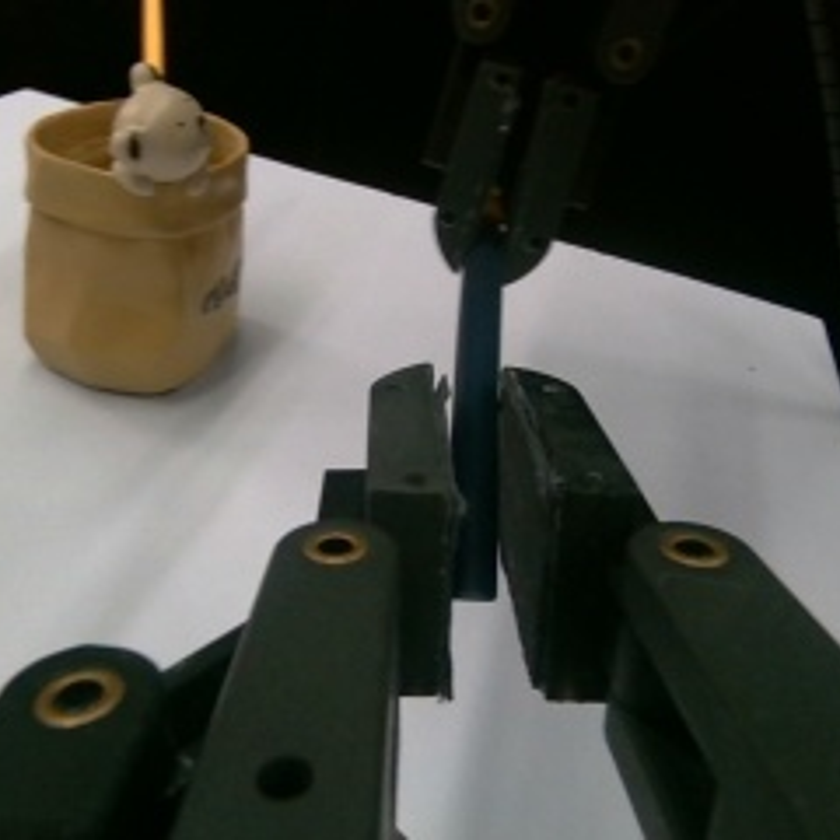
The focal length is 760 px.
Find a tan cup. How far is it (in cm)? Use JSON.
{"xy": [134, 264], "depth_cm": 23.7}
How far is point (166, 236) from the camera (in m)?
0.235
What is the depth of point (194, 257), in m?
0.246
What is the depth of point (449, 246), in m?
0.154
